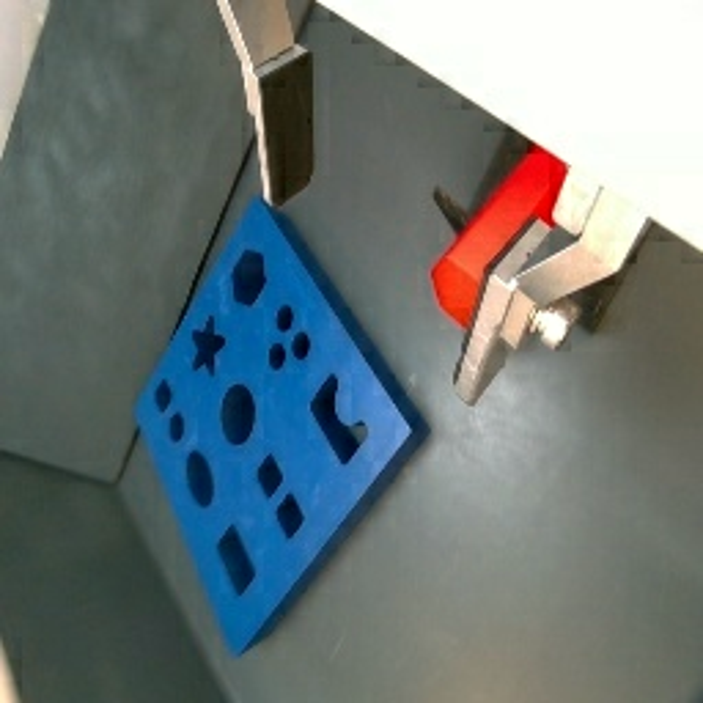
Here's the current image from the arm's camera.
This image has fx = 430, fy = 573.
**Question:** Depth to the spot at (600, 652), please.
[A] 0.30 meters
[B] 0.21 meters
**Answer:** A

**Question:** Range to the spot at (135, 245)?
[A] 0.75 meters
[B] 0.48 meters
[C] 0.31 meters
[D] 0.20 meters
**Answer:** B

**Question:** closest to cam between the spot at (654, 245) and the spot at (72, 297)?
[A] the spot at (72, 297)
[B] the spot at (654, 245)
**Answer:** B

